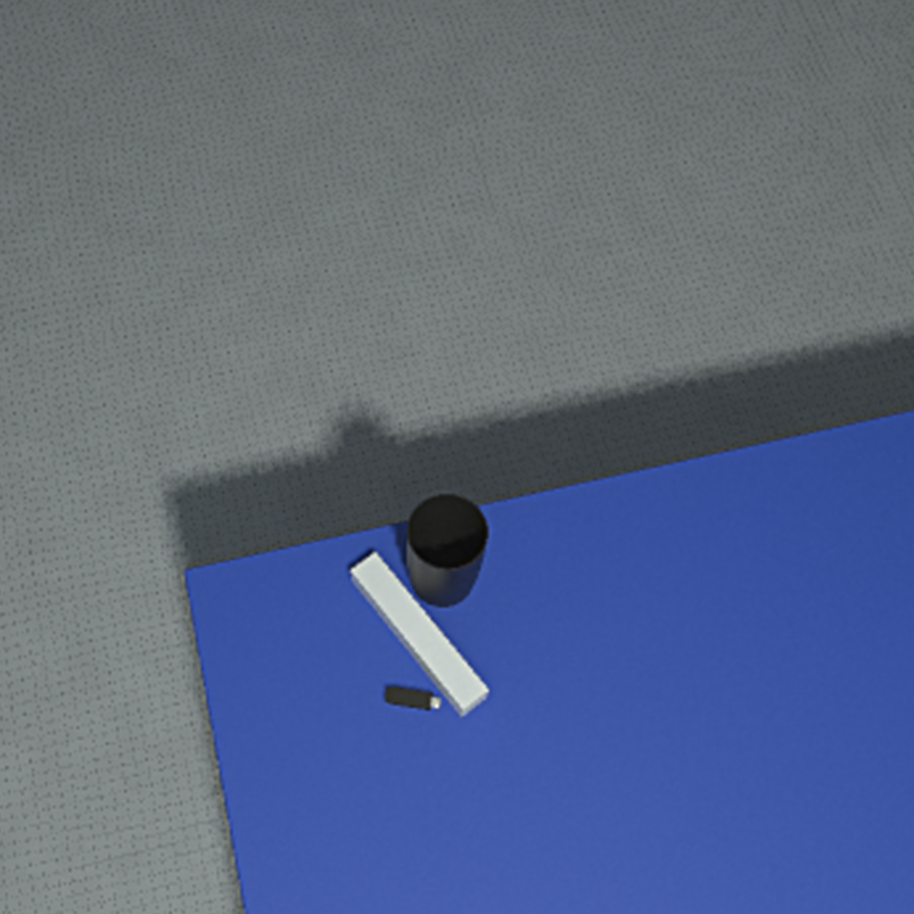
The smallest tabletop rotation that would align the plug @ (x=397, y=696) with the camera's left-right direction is 8°.
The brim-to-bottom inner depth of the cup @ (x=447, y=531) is 9.9 cm.
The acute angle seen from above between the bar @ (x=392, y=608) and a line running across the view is 51°.
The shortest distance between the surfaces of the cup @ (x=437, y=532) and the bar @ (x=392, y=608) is 0.8 cm.
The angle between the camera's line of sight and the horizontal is 64°.
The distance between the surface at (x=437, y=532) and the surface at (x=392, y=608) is 7.9 cm.
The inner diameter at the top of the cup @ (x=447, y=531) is 6.4 cm.
